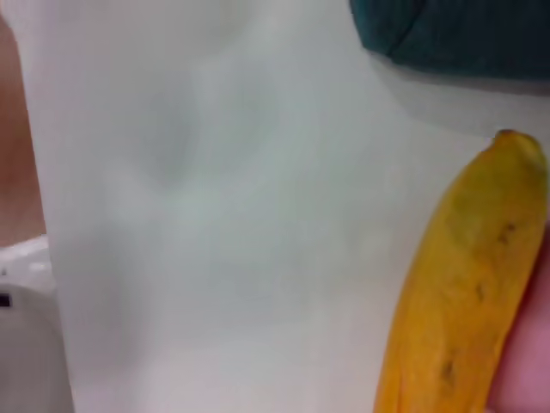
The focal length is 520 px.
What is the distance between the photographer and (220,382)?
0.708ft

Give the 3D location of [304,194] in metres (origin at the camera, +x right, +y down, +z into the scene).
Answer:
(0.010, -0.006, 0.217)

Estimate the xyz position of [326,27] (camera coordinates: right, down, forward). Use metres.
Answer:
(0.021, -0.080, 0.232)

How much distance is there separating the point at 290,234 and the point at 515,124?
0.10 metres

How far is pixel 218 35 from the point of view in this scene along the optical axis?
234mm

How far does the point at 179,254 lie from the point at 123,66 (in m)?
0.09

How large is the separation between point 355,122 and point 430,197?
0.04m

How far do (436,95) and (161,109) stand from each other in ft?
0.40

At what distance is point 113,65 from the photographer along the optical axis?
0.794ft

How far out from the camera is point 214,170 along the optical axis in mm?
226

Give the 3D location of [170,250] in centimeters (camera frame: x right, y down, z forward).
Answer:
(-4.8, 1.8, 22.7)

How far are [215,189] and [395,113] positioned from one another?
0.08 metres

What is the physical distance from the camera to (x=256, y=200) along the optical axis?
0.22 meters

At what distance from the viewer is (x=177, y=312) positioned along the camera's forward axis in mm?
223

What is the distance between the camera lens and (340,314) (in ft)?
0.68

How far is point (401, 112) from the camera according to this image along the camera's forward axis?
0.22m

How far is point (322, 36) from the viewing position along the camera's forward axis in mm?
230
